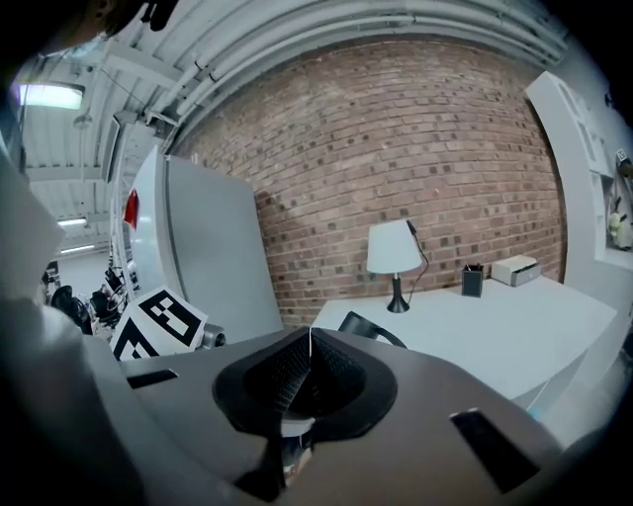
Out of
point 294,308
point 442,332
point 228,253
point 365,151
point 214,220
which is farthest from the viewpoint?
point 294,308

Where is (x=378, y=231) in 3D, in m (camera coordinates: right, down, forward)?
(0.232, -0.075, 0.523)

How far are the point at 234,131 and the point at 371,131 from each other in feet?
3.190

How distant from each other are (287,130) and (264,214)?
540mm

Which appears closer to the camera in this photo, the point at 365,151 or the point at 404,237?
the point at 404,237

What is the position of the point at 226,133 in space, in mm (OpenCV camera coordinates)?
(-692, -932, 894)

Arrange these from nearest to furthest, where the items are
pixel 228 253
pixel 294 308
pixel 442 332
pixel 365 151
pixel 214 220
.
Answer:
1. pixel 442 332
2. pixel 214 220
3. pixel 228 253
4. pixel 365 151
5. pixel 294 308

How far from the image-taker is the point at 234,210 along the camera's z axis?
0.654 metres

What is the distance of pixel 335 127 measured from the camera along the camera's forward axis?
0.670m

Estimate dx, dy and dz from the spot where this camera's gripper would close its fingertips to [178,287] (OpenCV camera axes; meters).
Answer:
(-0.413, 0.055, 0.255)

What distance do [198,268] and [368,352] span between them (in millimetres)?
570

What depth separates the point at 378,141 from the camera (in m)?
0.622

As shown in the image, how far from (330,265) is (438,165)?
2.503ft

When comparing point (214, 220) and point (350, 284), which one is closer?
point (214, 220)

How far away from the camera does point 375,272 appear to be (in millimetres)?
525

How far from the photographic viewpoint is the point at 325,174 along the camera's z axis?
0.731 metres

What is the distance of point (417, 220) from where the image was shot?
0.629m

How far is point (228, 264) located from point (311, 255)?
42.1 cm

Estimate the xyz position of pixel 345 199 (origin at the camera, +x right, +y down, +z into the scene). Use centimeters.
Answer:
(15.4, -26.8, 72.2)

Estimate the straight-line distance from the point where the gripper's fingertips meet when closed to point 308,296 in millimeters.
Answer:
795

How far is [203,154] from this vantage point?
1.005m

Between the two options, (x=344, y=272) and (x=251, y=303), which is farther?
(x=344, y=272)

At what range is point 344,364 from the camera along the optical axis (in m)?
0.068

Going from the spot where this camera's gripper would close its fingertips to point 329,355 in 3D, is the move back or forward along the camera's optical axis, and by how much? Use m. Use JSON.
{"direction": "back", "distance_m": 0.026}

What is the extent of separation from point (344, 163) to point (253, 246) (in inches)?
25.17

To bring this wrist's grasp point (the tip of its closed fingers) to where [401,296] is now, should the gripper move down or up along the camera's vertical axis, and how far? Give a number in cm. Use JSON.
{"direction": "down", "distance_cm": 13.5}

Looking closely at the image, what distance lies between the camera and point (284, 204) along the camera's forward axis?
0.830m
